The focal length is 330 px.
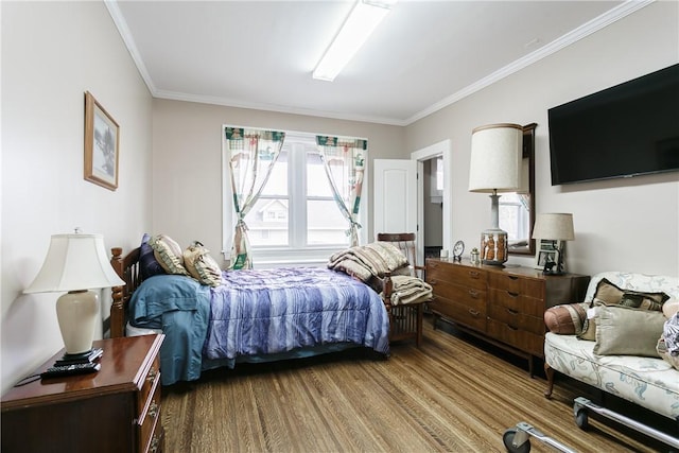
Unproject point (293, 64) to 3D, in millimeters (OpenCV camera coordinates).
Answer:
(-450, -1583, 3256)

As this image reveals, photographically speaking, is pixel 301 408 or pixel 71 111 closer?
pixel 71 111

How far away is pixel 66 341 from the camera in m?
1.34

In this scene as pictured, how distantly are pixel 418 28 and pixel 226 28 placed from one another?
1.53m

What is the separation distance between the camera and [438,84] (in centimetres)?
375

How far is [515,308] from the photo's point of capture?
267 centimetres

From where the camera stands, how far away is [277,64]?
3258 millimetres

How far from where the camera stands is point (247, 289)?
2717 mm

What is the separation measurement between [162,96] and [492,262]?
4.10 m

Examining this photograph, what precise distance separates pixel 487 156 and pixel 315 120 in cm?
252

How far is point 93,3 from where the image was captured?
206cm

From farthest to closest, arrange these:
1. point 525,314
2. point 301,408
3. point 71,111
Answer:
point 525,314, point 301,408, point 71,111

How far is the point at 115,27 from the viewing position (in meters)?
2.50

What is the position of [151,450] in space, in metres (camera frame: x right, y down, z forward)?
(-0.80, 0.95, 1.41)

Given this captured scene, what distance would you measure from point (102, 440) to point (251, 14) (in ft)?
8.79

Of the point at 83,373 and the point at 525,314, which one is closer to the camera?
the point at 83,373

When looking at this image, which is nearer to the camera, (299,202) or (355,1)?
(355,1)

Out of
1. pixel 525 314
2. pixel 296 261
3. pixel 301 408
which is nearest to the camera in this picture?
pixel 301 408

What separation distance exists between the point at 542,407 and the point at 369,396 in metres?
1.11

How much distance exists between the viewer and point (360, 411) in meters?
2.12

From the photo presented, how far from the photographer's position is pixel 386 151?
5098mm

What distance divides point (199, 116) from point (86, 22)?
223 centimetres

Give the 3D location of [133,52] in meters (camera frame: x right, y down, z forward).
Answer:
(-1.83, -1.54, 2.96)
